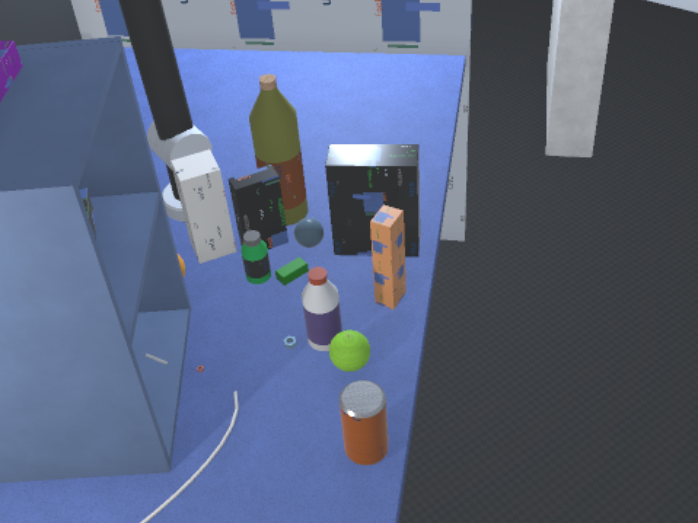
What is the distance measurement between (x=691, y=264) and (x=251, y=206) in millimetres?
1409

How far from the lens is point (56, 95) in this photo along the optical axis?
107.9cm

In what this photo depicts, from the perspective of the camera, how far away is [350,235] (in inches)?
62.92

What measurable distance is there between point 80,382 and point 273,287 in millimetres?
492

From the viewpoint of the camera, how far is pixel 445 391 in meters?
2.166

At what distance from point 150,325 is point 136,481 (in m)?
0.304

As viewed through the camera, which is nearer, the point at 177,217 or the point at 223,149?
the point at 177,217

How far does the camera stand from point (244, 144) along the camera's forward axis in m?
1.920

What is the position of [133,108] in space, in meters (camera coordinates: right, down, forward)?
(-0.316, -0.224, 1.248)

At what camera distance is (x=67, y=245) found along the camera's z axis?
0.994 m

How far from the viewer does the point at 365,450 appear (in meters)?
1.272

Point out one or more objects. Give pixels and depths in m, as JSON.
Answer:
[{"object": "box", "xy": [260, 206], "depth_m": 1.585}, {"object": "bottle", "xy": [280, 146], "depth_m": 1.579}]

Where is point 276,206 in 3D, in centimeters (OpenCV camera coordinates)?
(-13.6, -10.3, 160.2)

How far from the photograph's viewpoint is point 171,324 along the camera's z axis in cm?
151.5

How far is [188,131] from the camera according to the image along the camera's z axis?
5.316ft

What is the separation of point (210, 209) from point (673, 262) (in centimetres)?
144.0
